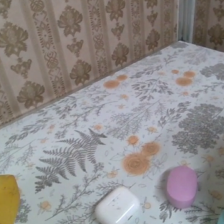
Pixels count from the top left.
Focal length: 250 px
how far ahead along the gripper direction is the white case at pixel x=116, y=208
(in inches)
I'd say 6 inches.
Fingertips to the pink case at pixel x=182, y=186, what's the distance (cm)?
27 centimeters away.
